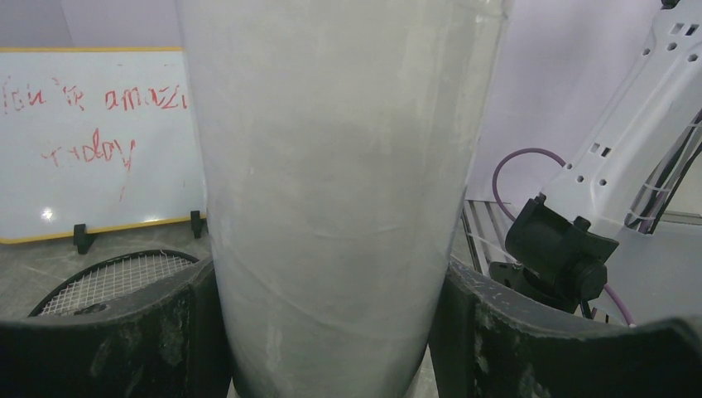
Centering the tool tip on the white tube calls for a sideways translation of 5 mm right.
